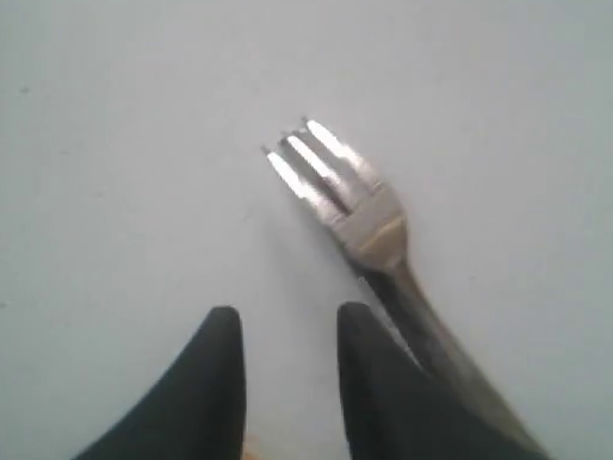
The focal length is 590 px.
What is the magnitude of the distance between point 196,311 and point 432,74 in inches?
4.20

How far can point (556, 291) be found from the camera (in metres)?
0.182

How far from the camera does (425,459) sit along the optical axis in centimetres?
7.8

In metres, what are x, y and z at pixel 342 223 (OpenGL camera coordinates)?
(0.011, 0.002, -0.184)

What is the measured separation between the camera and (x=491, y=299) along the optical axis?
0.604 feet

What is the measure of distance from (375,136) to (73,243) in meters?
0.107

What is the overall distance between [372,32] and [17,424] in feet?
0.581

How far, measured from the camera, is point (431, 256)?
0.607 feet

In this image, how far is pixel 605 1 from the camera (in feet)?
0.581

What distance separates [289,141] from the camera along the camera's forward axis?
187mm

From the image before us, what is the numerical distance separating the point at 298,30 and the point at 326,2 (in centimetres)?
1.2

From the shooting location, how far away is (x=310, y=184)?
18.6cm

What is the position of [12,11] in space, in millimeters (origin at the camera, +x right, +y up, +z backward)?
(-101, 75, -198)

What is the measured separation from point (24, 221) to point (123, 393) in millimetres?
69

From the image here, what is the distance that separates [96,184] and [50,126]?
2.5cm

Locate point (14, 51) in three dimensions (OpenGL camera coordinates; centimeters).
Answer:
(-10.0, 6.1, -19.9)

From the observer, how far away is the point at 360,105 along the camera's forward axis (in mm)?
185

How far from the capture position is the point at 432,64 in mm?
183
